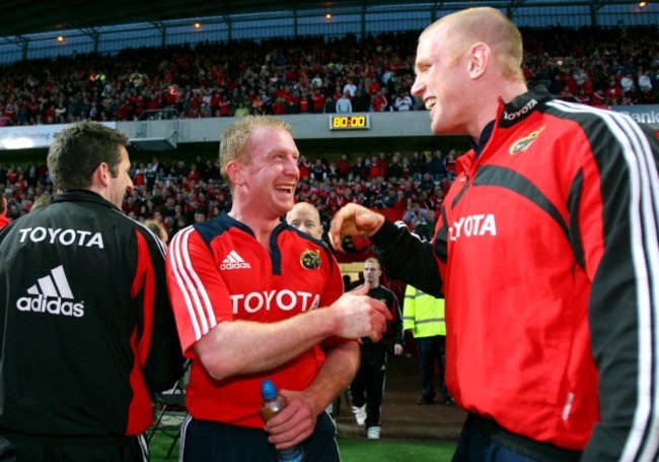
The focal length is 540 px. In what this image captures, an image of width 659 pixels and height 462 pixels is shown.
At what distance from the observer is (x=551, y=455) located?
147cm

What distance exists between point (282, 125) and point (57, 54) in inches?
1472

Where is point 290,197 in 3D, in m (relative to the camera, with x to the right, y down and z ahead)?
(-0.18, -0.15, 2.41)

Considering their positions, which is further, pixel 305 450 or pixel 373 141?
pixel 373 141

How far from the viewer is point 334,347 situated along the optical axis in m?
2.33

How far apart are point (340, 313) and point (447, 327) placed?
0.37 meters

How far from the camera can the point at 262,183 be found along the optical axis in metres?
2.35

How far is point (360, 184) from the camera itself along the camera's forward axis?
1850 cm

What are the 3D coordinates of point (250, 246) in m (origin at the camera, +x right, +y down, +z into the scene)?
(-0.33, 0.06, 2.28)

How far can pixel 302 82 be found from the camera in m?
24.7

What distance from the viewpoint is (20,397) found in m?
2.14

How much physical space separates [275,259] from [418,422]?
567 centimetres

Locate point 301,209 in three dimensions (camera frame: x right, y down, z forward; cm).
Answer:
(-24, -19, 467)

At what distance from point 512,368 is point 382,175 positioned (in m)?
18.6

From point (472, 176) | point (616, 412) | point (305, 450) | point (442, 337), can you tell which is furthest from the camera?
point (442, 337)

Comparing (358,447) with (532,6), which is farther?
(532,6)

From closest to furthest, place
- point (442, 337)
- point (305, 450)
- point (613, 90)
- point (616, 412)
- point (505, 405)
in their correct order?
point (616, 412)
point (505, 405)
point (305, 450)
point (442, 337)
point (613, 90)

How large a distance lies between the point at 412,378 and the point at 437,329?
2.98m

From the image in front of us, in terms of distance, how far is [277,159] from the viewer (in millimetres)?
2385

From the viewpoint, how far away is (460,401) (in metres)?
1.71

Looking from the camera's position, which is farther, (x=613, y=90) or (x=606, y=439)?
(x=613, y=90)

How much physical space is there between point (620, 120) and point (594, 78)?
24.2 m

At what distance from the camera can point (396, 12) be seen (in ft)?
99.9
